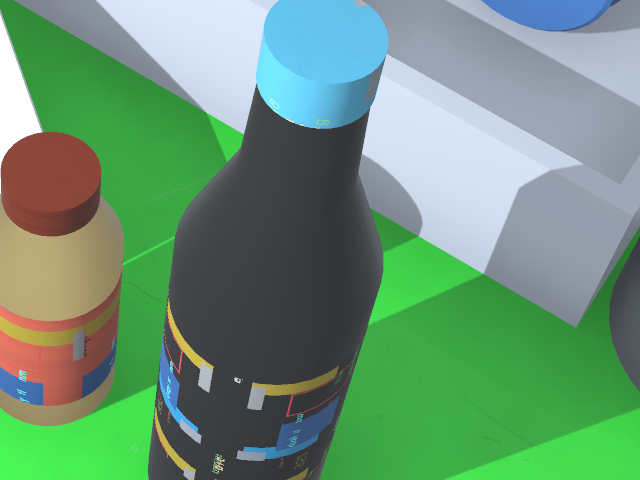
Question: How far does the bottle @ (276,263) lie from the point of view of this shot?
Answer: Approximately 432 millimeters

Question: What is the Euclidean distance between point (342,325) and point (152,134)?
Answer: Approximately 226 millimeters

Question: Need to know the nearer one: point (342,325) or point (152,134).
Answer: Point (342,325)

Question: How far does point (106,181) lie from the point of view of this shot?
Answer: Approximately 640 millimeters

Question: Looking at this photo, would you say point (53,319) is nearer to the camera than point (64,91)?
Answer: Yes

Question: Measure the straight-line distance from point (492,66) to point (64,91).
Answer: Approximately 181 millimeters

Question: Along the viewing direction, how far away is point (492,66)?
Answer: Approximately 698 millimeters

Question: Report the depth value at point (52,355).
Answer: Approximately 537 millimeters

